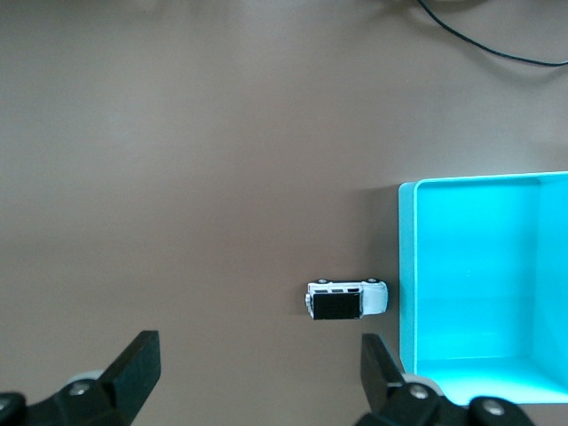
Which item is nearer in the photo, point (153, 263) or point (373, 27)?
point (373, 27)

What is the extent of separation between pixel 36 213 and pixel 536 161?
0.805 metres

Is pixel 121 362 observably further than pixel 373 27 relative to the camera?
No

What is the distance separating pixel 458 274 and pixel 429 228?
0.092m

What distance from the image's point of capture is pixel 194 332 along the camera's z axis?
57.8 centimetres

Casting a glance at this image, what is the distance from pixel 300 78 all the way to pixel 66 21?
1.207ft

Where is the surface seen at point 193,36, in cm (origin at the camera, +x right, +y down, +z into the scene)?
(-14.2, -27.0, 51.8)

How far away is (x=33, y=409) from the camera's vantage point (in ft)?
0.340

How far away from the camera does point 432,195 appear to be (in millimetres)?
542

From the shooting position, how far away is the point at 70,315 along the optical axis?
0.579 meters

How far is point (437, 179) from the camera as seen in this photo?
442 millimetres

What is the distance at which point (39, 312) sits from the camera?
0.580 m

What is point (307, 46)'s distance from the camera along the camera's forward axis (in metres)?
0.517

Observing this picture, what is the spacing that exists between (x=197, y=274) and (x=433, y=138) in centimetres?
43.5

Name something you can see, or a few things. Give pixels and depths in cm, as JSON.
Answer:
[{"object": "white jeep toy", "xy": [346, 299], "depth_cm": 51.7}, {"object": "cyan bin", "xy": [407, 265], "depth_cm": 50.0}]

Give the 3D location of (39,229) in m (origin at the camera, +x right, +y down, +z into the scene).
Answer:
(-0.407, 0.025, 0.561)

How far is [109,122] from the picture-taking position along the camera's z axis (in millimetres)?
537

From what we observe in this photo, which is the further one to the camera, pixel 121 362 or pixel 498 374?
pixel 498 374
